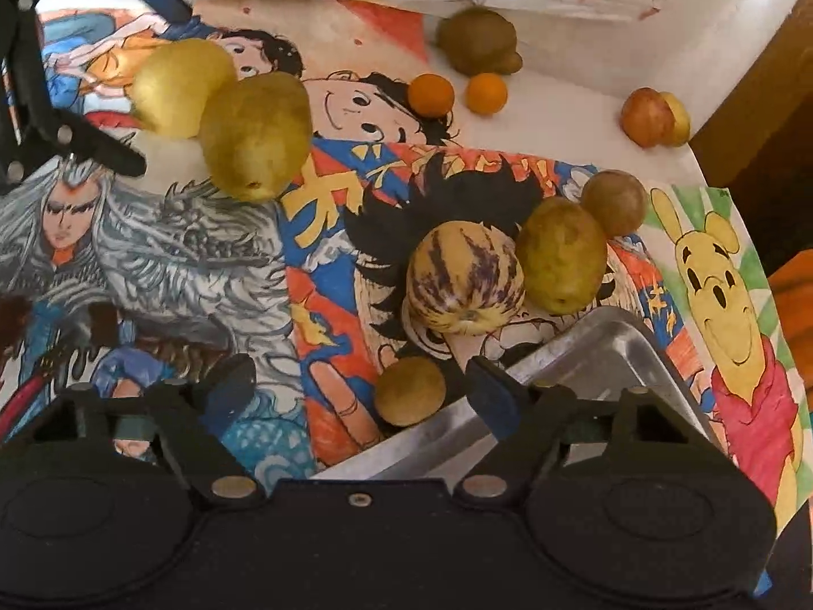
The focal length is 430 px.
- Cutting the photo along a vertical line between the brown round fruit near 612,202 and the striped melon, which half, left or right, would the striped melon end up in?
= left
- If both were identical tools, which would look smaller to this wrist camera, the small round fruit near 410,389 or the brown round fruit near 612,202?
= the brown round fruit
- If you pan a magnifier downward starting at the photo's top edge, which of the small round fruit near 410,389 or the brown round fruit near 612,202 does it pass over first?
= the brown round fruit
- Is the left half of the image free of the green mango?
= yes
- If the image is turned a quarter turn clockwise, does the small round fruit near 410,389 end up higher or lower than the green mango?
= higher
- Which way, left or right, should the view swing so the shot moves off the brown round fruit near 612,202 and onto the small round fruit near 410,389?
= left
